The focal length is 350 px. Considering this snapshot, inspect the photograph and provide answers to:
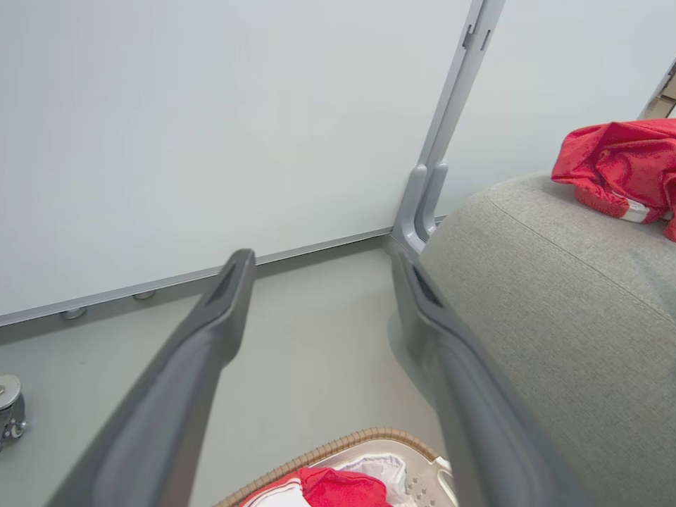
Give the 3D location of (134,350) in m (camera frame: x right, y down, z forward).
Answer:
(-0.333, 0.160, 0.541)

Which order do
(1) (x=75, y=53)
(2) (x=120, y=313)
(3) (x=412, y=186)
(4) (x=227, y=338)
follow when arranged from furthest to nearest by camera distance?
1. (3) (x=412, y=186)
2. (2) (x=120, y=313)
3. (1) (x=75, y=53)
4. (4) (x=227, y=338)

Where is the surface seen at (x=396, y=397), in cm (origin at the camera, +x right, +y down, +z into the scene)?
(9.8, 23.7, 57.7)

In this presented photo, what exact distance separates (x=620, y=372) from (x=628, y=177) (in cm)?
22.0

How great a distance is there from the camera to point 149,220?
48.8cm

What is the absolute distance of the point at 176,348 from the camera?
0.070m

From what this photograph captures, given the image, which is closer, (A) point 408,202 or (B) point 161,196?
(B) point 161,196

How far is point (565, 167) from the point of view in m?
0.433

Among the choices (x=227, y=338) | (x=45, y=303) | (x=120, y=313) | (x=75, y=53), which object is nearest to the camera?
(x=227, y=338)

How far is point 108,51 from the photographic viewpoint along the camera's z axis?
1.119 feet

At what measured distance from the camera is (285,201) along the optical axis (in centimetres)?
60.9

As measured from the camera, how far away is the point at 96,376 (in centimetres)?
49.5

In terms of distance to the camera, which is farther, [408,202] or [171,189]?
[408,202]

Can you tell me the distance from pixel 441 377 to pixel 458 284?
42.4 centimetres

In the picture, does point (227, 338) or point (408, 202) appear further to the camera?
point (408, 202)

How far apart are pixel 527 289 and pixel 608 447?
173 millimetres

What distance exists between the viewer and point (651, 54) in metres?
0.997

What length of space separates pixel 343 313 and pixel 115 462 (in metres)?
0.654

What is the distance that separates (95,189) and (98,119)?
9.5 centimetres

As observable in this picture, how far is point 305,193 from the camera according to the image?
0.625 metres

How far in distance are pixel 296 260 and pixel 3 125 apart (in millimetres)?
559

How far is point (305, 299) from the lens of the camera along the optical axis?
70.4cm

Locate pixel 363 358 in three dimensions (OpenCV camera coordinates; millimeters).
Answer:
(47, 188, 622)
